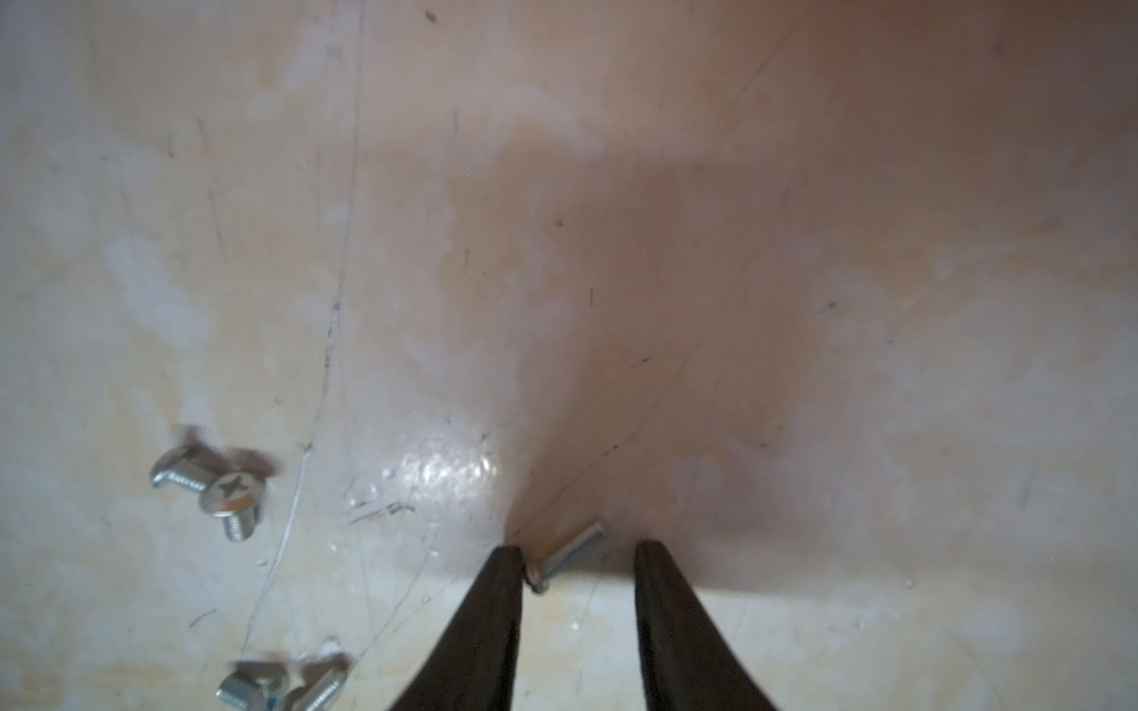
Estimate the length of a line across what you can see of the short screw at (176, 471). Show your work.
True span ≈ 1.2 cm
Edge pixels: (162, 455), (195, 492)
Apparent span = √((195 − 162)² + (492 − 455)²) = 50 px
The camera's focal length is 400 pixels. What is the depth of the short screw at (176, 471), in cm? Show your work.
Depth = focal length × true span ÷ apparent span = 400 × 1.2 ÷ 50 = 9.6 cm
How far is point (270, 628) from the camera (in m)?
0.109
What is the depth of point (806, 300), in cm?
8.2
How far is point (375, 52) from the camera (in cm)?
7.4
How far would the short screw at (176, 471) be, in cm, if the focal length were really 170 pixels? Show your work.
Depth = focal length × true span ÷ apparent span = 170 × 1.2 ÷ 50 = 4.1 cm
